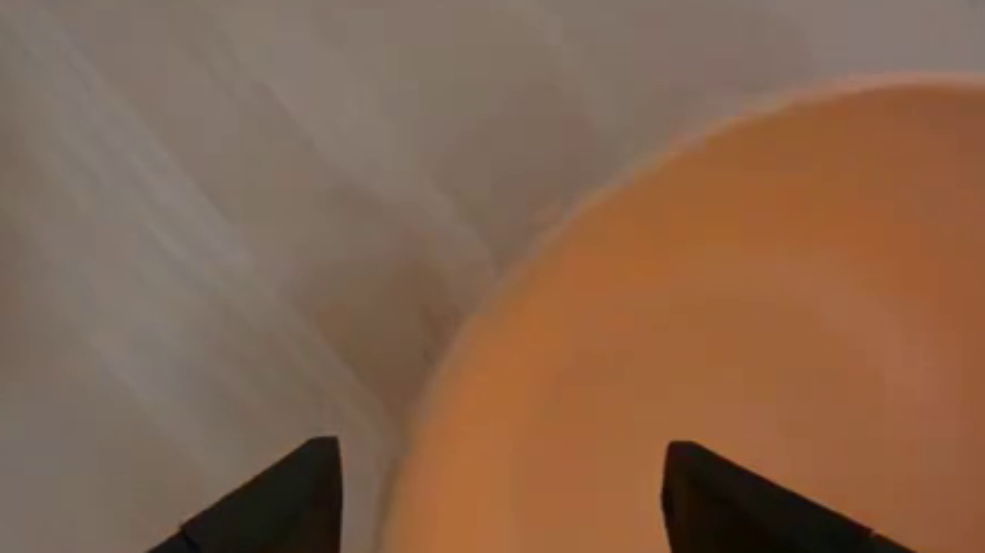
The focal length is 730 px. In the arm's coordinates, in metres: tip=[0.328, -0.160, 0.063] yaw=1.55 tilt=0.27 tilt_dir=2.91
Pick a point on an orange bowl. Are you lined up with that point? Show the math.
Orange bowl: pixel (777, 388)
Spot straight below the gripper: (453, 397)
Offset right in the picture ≈ 0.081 m
Offset up in the picture ≈ 0.002 m
Picture right, in the arm's axes = (cos(yaw), sin(yaw)) = (cos(1.55), sin(1.55)) = (0.021, 1.000)
Picture up, in the arm's axes = (-sin(yaw), cos(yaw)) = (-1.000, 0.021)
Move = offset right · picture right + offset up · picture up = 0.081 · (0.021, 1.000) + 0.002 · (-1.000, 0.021) = (0.000, 0.081) m
Target = tip + move = (0.328, -0.160) + (0.000, 0.081) = (0.328, -0.079) m
Length of the move = √(0.000² + 0.081²) = 0.081 m
Lined up (within 0.02 m)? 0.081 ≥ 0.02, so no
